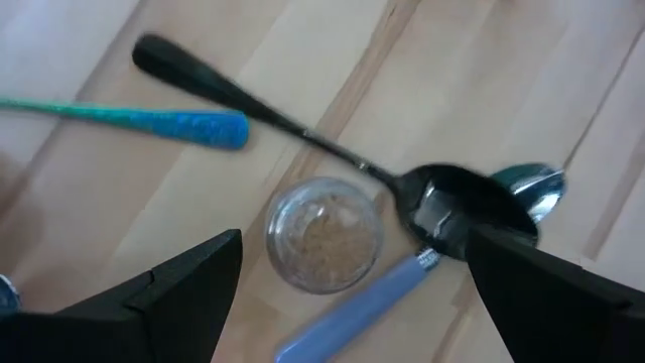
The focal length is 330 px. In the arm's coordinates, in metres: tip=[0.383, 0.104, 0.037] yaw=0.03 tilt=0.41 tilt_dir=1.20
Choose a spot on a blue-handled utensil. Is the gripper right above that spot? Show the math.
Blue-handled utensil: at (214, 129)
Spot straight below the gripper: (355, 241)
Offset right in the picture ≈ -0.054 m
Offset up in the picture ≈ 0.046 m
Picture right, in the arm's axes = (cos(yaw), sin(yaw)) = (cos(0.03), sin(0.03)) = (1.000, 0.030)
Picture up, in the arm's axes = (-sin(yaw), cos(yaw)) = (-0.030, 1.000)
Move = offset right × picture right + offset up × picture up = -0.054 × (1.000, 0.030) + 0.046 × (-0.030, 1.000) = (-0.055, 0.044) m
New position = tip + move = (0.383, 0.104) + (-0.055, 0.044) = (0.328, 0.148) m
Distance to move = √((-0.055)² + 0.044²) = 0.070 m
Lined up (within 0.02 m)? 0.070 ≥ 0.02, so no
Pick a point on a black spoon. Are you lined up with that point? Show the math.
Black spoon: at (159, 56)
Spot straight below the gripper: (355, 241)
Offset right in the picture ≈ -0.078 m
Offset up in the picture ≈ 0.078 m
Picture right, in the arm's axes = (cos(yaw), sin(yaw)) = (cos(0.03), sin(0.03)) = (1.000, 0.030)
Picture up, in the arm's axes = (-sin(yaw), cos(yaw)) = (-0.030, 1.000)
Move = offset right × picture right + offset up × picture up = -0.078 × (1.000, 0.030) + 0.078 × (-0.030, 1.000) = (-0.080, 0.076) m
New position = tip + move = (0.383, 0.104) + (-0.080, 0.076) = (0.303, 0.180) m
Distance to move = √((-0.080)² + 0.076²) = 0.110 m
Lined up (within 0.02 m)? 0.110 ≥ 0.02, so no
